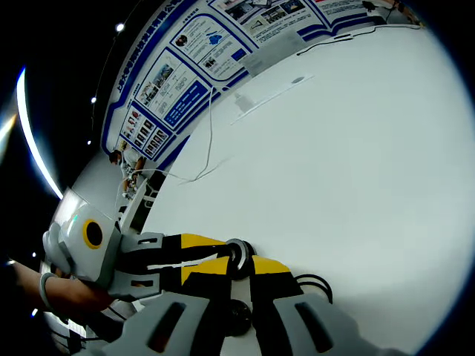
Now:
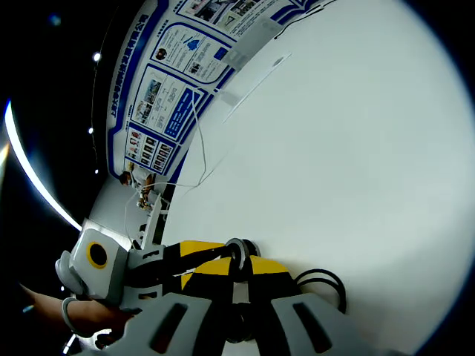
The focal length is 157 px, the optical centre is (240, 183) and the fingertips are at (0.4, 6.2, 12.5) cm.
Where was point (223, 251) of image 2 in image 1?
[222, 249]
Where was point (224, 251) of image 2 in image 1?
[223, 249]
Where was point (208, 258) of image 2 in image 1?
[207, 253]
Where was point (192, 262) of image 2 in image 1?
[193, 255]
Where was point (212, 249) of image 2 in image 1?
[213, 246]
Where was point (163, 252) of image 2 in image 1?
[162, 241]
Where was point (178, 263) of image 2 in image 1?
[177, 253]
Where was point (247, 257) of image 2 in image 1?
[248, 257]
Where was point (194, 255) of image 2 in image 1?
[195, 248]
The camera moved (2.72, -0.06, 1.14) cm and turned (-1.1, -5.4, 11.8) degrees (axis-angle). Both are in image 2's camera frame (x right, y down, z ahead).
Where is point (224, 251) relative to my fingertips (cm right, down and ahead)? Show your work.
Same point in image 1: (223, 249)
Lens distortion: small
Without the rotation = (223, 249) rotated by (1.1, 5.4, -11.8) degrees = (251, 246)
Shift in x = 251 - 224 = 27 px
Pixels from centre = 251 - 240 = 11 px
Depth = (focal length * move right - pixels from centre * move ahead) / shift = (157 * 2.72 - 11 * 1.14) / 27 = (427.04 - 12.54) / 27 = 414.5 / 27 = 15.4 cm
Right of the camera: about -1.7 cm
Down from the camera: about 7.1 cm
From the fingertips = (right, down, depth) - fingertips = (-1.7, 7.1, 15.4) - (0.4, 6.2, 12.5) = (-2.1, 0.9, 2.9) cm
Between the fingers? no
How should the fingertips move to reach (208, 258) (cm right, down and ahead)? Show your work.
Same point in image 1: (207, 253)
Lens distortion: small
Without the rotation = (207, 253) rotated by (1.1, 5.4, -11.8) degrees = (237, 252)
Shift in x = 237 - 208 = 29 px
Pixels from centre = 237 - 240 = -3 px
Depth = (focal length * move right - pixels from centre * move ahead) / shift = (157 * 2.72 - (-3) * 1.14) / 29 = (427.04 - (-3.42)) / 29 = 430.46 / 29 = 14.8 cm
Right of the camera: about -3.4 cm
Down from the camera: about 7.8 cm
From the fingertips = (right, down, depth) - fingertips = (-3.4, 7.8, 14.8) - (0.4, 6.2, 12.5) = (-3.8, 1.6, 2.3) cm
Between the fingers? no
